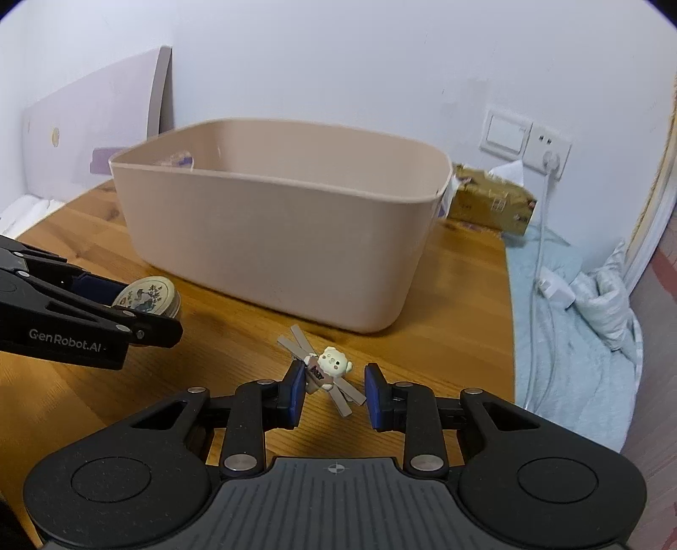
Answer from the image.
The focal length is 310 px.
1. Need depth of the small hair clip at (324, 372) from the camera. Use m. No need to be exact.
0.14 metres
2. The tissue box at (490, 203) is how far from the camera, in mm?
396 millimetres
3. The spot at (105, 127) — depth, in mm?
680 millimetres
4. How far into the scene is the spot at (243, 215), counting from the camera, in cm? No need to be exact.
19 centimetres
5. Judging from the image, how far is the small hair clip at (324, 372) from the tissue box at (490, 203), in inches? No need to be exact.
15 inches
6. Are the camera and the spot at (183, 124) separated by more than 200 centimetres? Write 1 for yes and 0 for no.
0
